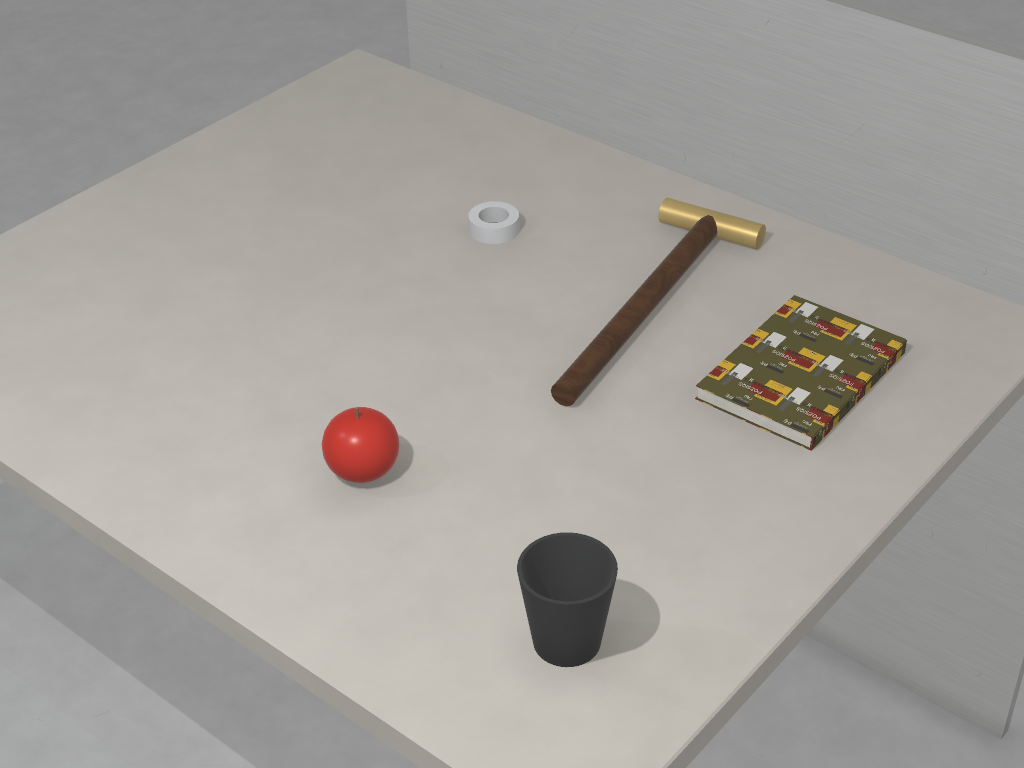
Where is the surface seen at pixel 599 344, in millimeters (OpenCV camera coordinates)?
(81, -37, 1470)

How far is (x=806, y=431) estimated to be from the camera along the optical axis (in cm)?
138.2

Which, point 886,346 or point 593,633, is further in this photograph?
point 886,346

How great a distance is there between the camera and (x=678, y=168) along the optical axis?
1.898 m

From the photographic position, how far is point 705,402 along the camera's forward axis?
4.721 ft

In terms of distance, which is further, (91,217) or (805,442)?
(91,217)

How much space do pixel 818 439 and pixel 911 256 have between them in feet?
1.419

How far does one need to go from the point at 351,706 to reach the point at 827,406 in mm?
510

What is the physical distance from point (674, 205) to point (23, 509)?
1.237 metres

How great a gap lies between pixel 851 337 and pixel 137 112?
7.386ft

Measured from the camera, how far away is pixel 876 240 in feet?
5.772

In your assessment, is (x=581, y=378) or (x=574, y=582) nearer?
(x=574, y=582)

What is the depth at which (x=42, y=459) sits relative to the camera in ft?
4.579

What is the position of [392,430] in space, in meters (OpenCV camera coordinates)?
(-0.102, 0.040, 1.345)

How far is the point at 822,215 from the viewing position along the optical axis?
1.791 m

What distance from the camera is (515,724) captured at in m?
1.155

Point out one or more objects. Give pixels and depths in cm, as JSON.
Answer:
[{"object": "book", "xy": [801, 371], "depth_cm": 144.8}]

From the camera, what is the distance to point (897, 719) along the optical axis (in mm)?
2057
